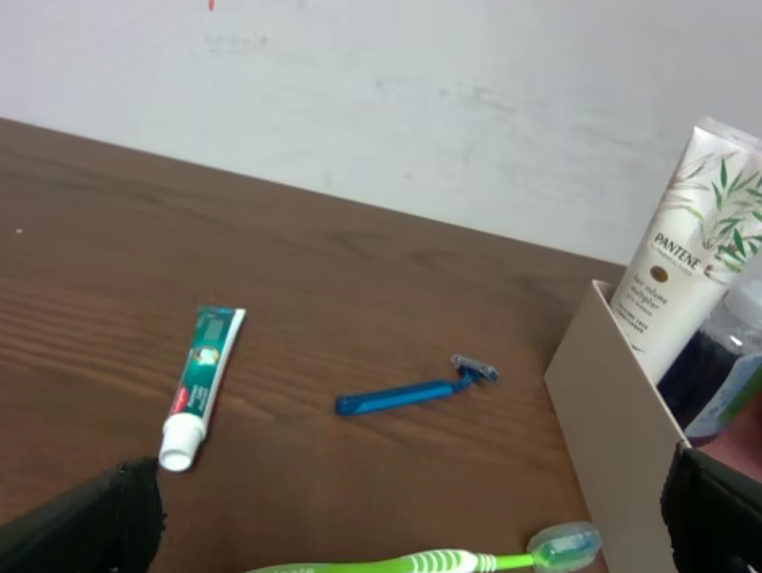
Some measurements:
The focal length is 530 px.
Coming at the tube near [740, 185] from the side nearest the gripper: is that from the right or left in the image?
Answer:
left
Which half, bottom or top, does the tube occupy after the frame is given a three-quarter turn anticlockwise?
Answer:
bottom
